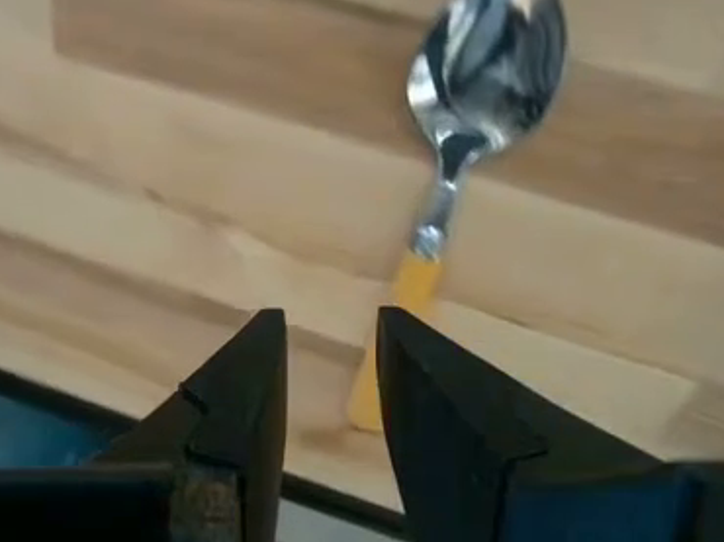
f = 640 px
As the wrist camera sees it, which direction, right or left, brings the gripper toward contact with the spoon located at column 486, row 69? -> right
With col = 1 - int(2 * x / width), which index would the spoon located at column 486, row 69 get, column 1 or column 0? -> column 0
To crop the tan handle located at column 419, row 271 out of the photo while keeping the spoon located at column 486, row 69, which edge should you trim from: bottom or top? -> bottom
